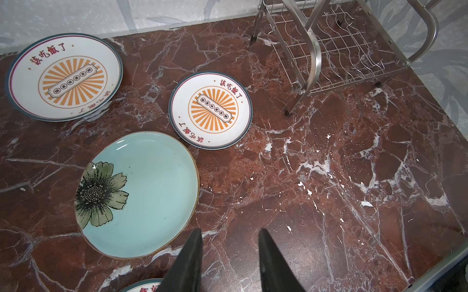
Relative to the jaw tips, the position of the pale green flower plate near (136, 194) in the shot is higher.
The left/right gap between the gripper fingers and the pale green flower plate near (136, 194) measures 17.2 cm left.
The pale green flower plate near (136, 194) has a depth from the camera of 29.3 cm.
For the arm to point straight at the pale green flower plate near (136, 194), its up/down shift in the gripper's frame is 11.8 cm down.
